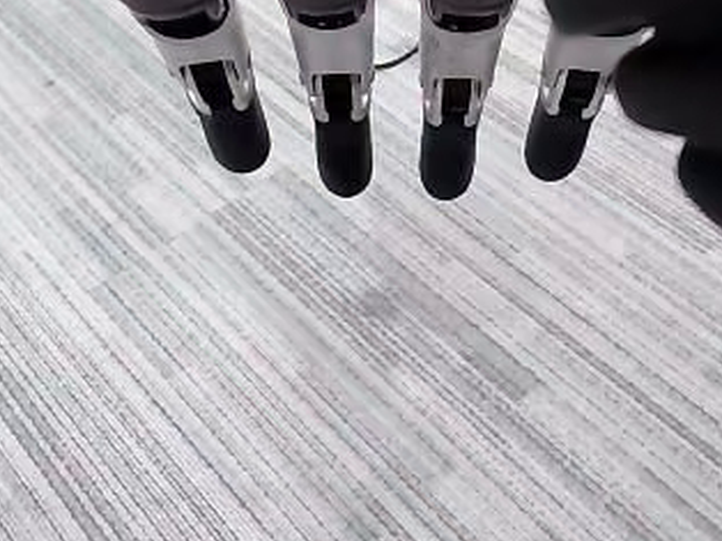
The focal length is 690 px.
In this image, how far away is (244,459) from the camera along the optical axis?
0.546 metres

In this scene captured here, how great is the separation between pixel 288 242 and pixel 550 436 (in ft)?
1.016

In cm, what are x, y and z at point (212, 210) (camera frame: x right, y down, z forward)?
(-14.5, -5.7, 72.3)

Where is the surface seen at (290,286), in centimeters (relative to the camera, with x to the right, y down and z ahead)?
(-6.3, 1.7, 65.5)

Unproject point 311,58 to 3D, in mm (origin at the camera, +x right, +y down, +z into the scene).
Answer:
(-10, -44, 155)

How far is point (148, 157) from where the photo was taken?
78.3cm

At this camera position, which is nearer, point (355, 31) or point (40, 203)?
point (355, 31)

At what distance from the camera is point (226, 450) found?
552mm

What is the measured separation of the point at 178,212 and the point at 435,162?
1.882 ft

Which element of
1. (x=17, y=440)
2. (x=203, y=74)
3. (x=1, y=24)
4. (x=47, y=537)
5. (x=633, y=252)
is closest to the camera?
(x=203, y=74)

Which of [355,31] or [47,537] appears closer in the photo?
[355,31]

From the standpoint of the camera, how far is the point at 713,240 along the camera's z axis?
2.210ft

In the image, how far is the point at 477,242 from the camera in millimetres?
685

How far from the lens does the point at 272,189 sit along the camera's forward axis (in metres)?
0.738

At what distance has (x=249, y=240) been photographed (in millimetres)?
696

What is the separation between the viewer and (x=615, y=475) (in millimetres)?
521

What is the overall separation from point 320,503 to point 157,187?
0.389 metres

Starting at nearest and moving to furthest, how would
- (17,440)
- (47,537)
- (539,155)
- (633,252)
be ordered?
1. (539,155)
2. (47,537)
3. (17,440)
4. (633,252)

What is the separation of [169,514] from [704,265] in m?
0.528

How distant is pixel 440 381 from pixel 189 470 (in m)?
0.213

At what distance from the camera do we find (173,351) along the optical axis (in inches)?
24.22

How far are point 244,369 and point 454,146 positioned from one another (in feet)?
1.474

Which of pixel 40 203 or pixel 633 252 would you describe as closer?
pixel 633 252
